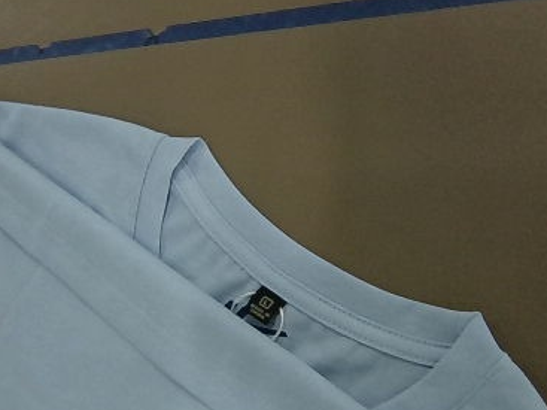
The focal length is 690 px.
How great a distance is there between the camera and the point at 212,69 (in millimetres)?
358

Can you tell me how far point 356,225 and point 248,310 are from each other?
0.209 ft

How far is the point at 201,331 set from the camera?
0.322 m

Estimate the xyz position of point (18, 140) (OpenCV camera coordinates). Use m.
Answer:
(-0.145, -0.036, 0.394)

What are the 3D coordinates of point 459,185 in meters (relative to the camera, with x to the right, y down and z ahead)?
(0.079, -0.008, 0.296)

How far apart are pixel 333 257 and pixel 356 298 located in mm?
22

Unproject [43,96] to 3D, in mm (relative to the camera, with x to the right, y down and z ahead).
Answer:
(-131, -62, 398)

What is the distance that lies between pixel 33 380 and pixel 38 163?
0.392ft

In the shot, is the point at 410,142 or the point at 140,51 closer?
the point at 410,142

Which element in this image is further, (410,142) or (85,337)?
(85,337)

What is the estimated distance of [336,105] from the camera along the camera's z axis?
327mm

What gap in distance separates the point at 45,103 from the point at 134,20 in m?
0.070

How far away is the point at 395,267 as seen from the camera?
0.298 meters

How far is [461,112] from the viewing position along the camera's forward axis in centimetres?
30.3

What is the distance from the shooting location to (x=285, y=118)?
33.5 centimetres

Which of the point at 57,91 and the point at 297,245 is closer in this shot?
the point at 297,245

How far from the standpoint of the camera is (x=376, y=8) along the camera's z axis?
0.330m

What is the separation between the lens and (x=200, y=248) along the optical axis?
33.4 centimetres

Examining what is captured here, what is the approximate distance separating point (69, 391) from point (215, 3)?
21.3 cm

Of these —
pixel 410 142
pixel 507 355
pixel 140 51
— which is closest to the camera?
pixel 507 355

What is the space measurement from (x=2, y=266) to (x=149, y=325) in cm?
10.3

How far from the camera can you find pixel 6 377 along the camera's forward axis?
0.361 metres

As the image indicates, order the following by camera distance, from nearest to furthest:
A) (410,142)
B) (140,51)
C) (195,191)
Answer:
(410,142), (195,191), (140,51)
